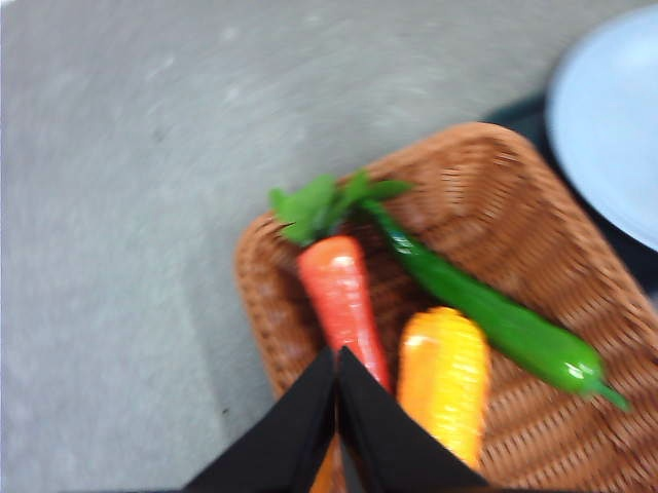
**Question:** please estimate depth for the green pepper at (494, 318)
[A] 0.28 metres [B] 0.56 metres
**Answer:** [A]

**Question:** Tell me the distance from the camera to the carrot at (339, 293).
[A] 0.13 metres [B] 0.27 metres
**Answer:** [B]

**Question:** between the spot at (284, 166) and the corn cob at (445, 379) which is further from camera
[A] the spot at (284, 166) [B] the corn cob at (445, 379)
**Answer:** [A]

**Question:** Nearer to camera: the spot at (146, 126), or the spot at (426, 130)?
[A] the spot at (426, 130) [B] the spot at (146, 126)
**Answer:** [A]

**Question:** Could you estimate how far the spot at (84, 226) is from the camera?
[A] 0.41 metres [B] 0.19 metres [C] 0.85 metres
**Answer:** [A]

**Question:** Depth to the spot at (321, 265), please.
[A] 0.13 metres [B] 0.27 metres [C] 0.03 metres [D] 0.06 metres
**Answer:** [B]

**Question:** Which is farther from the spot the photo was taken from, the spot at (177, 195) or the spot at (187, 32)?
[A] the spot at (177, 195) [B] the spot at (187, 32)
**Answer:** [B]

